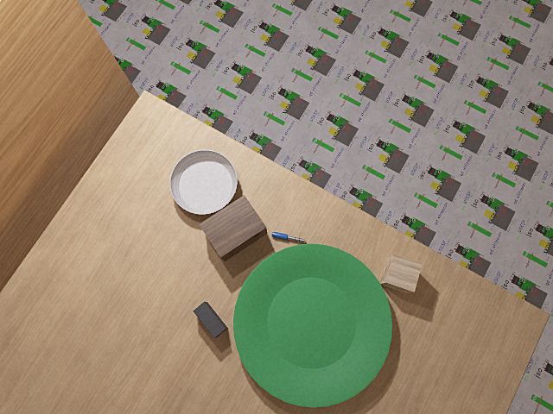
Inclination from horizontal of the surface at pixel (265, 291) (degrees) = 21°
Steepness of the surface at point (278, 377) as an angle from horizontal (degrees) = 26°
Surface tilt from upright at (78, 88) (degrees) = 0°
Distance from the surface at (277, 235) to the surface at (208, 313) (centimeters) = 16.5 centimetres
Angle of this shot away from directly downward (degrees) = 13°
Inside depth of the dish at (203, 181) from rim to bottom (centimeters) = 2.3 centimetres
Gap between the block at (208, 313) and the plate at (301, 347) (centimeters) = 1.1 centimetres
